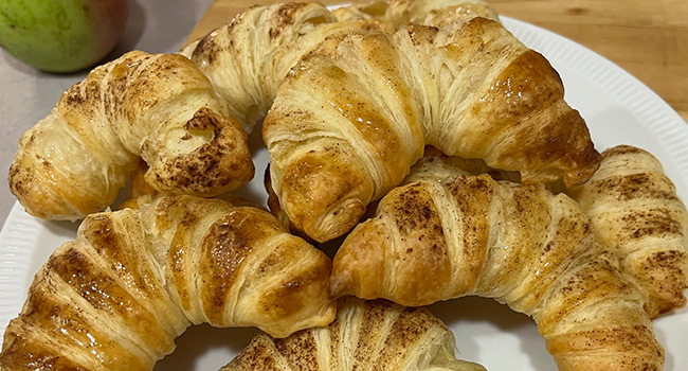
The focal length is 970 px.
Query: Say how far the baked croissant at pixel (412, 110) is from the croissant at pixel (126, 135).
Result: 4.5 inches
Query: ok so point (596, 297) and point (25, 10), which one is further away from the camera in this shot
Result: point (25, 10)
Query: What's the depth of the croissant at pixel (126, 135) in this frame?
Result: 15.2 inches
Query: Camera distance of the baked croissant at pixel (412, 110)?
Result: 14.2 inches
Query: depth from camera for point (647, 289)
Result: 14.3 inches
Query: From this vantage point, how far off is point (162, 129)?
Result: 14.8 inches
